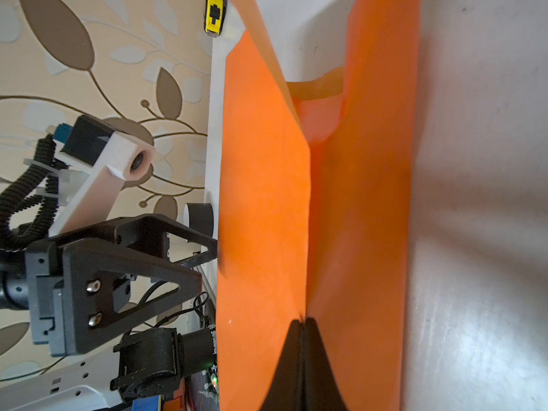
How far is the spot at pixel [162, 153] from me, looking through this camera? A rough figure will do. Roughly 64 cm from the viewpoint.
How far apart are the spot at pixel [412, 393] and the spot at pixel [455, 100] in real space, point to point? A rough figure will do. approx 15 cm
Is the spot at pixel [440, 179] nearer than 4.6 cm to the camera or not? no
